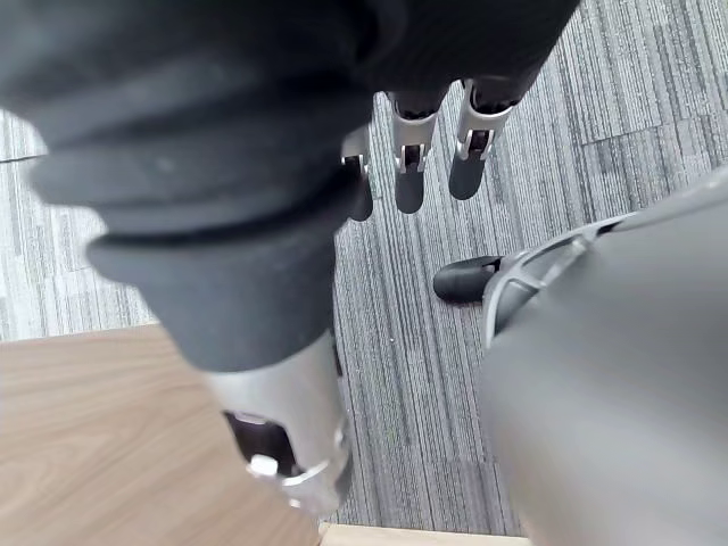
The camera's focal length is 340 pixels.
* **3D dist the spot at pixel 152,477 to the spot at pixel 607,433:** 447mm
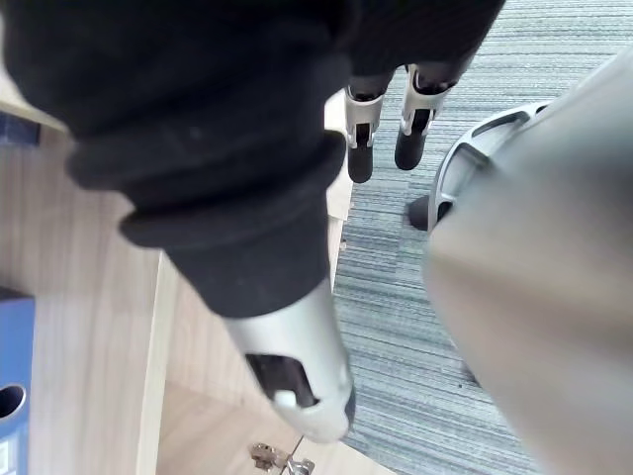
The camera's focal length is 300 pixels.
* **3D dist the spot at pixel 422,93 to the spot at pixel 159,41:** 116mm
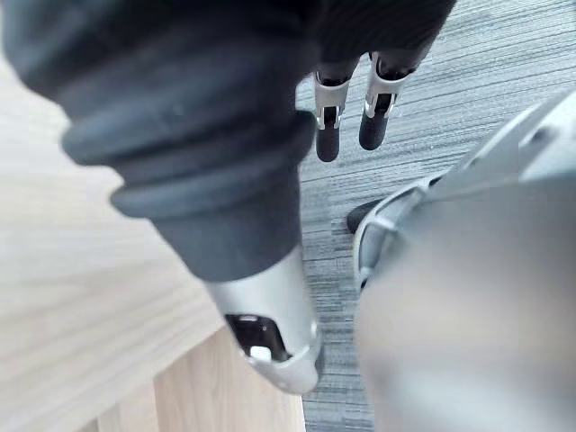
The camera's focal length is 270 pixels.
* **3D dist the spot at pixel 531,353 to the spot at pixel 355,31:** 91mm
